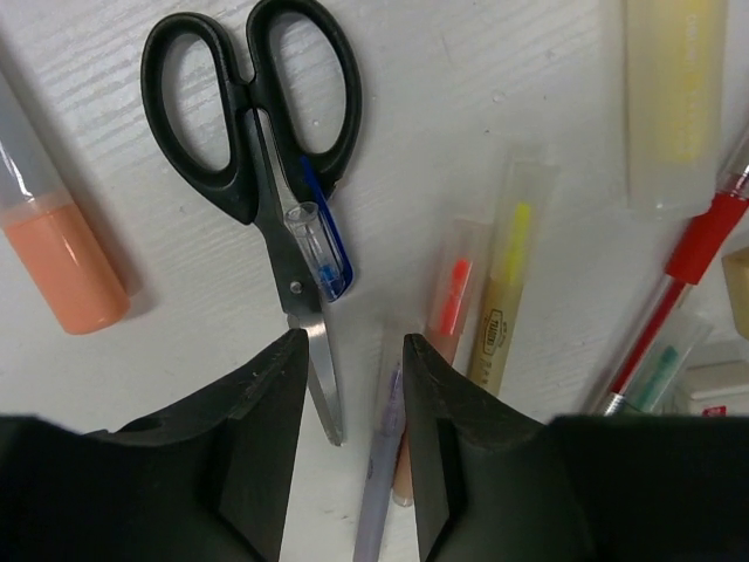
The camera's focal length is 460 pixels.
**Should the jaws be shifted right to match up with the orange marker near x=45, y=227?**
no

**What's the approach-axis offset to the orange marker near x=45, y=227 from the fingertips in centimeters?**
approximately 2.1 cm

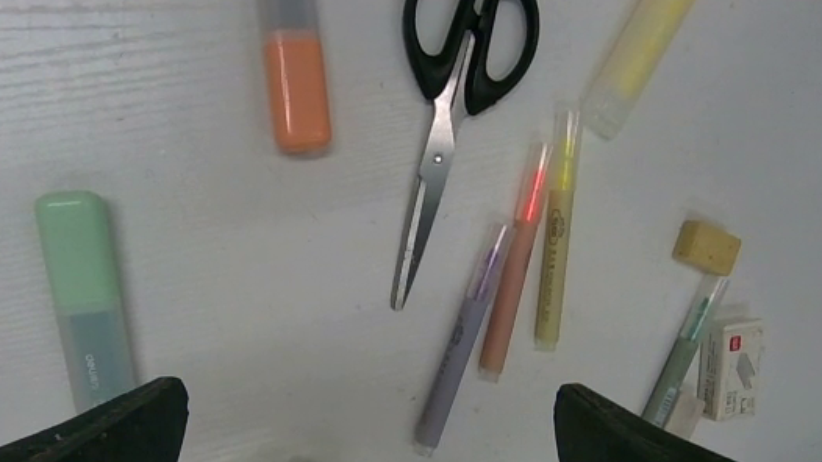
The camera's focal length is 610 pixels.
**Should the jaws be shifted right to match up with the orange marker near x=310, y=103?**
no

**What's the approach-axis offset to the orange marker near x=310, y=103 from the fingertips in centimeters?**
approximately 14.1 cm

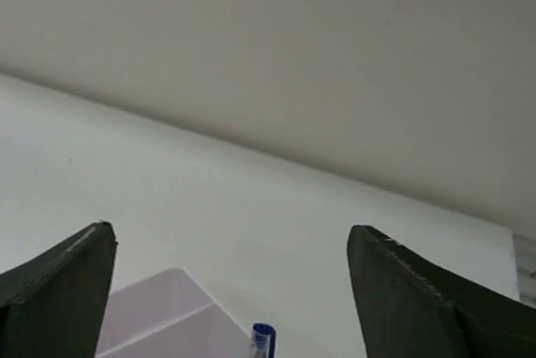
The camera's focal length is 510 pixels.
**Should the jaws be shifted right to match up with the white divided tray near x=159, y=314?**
no

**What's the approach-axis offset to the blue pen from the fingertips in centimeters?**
approximately 1.7 cm

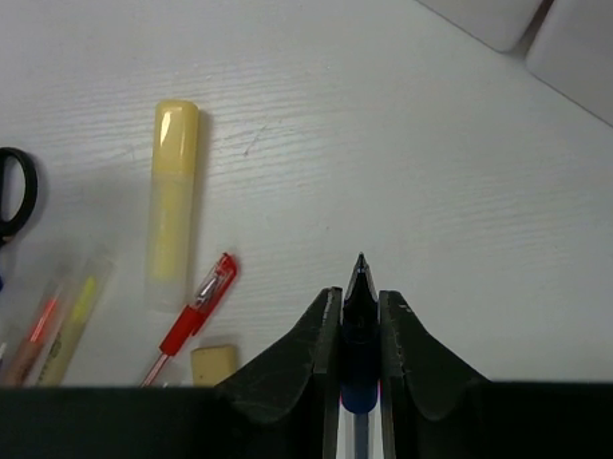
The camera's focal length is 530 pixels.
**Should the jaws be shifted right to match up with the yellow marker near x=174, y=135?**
no

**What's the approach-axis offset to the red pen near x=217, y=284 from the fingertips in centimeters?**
approximately 8.7 cm

